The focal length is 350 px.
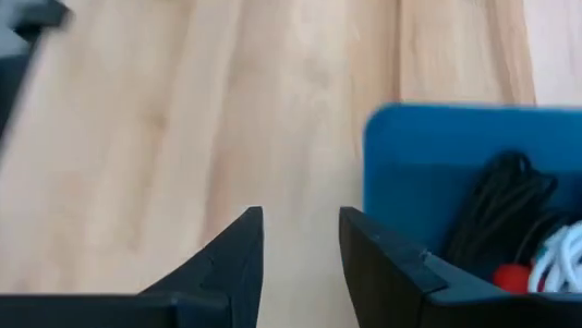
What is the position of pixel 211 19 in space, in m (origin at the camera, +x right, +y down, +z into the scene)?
(-0.072, -0.131, 0.315)

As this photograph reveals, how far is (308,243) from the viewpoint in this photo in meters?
0.24

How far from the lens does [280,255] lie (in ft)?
0.80

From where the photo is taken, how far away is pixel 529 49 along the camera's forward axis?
27.0 centimetres

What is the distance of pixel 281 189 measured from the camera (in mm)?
258

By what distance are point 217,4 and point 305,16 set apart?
0.276 ft

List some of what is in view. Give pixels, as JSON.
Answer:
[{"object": "USB-C cables", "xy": [571, 254]}]

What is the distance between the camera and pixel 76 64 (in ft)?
1.04

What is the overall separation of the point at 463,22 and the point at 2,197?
15.89 inches

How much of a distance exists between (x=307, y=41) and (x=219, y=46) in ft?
0.25

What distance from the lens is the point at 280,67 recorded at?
29.0 centimetres

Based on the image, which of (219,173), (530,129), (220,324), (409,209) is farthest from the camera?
(219,173)

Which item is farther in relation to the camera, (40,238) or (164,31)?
(164,31)

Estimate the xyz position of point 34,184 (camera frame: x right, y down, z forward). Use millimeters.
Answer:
(-215, 17, 284)

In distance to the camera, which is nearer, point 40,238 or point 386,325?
point 386,325

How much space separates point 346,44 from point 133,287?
0.811 ft

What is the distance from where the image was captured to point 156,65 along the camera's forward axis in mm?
306

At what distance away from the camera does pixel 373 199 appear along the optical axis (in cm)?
24.7
